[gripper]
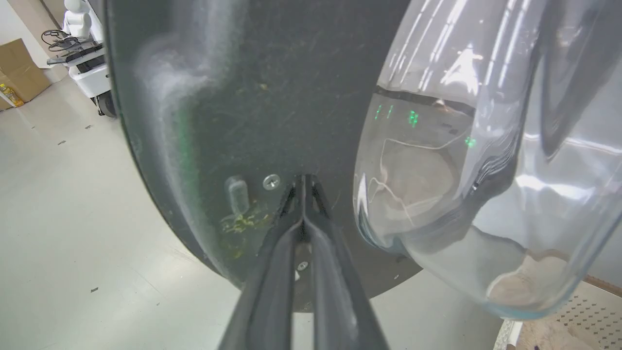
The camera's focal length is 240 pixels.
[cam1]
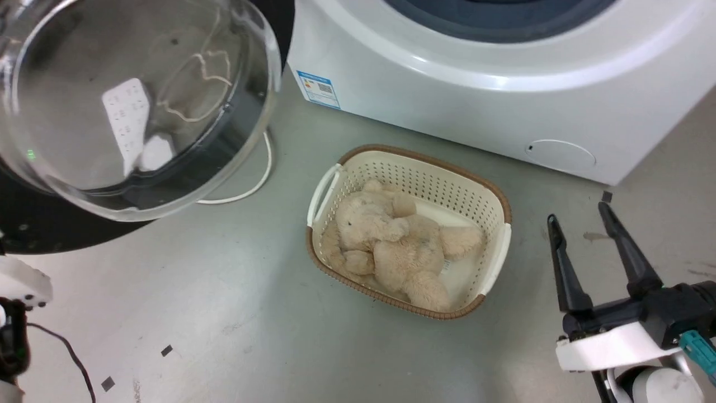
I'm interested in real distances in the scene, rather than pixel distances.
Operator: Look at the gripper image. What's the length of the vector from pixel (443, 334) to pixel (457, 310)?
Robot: Approximately 61 mm.
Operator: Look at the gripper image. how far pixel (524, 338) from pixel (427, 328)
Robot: I get 170 mm.
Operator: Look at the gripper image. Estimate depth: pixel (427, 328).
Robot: Depth: 473 mm.
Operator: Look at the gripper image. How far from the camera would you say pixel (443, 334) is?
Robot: Roughly 460 mm.
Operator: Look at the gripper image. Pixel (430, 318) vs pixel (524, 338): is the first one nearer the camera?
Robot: No.
